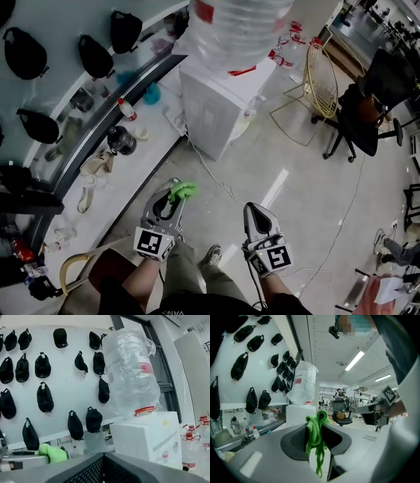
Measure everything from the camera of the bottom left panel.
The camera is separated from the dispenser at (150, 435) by 36.1 centimetres.
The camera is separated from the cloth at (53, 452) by 18.9 centimetres.
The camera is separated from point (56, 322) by 98.8 centimetres.
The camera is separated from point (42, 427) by 76.7 centimetres.
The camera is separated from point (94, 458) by 9.0 centimetres.
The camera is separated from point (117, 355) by 49.9 centimetres.
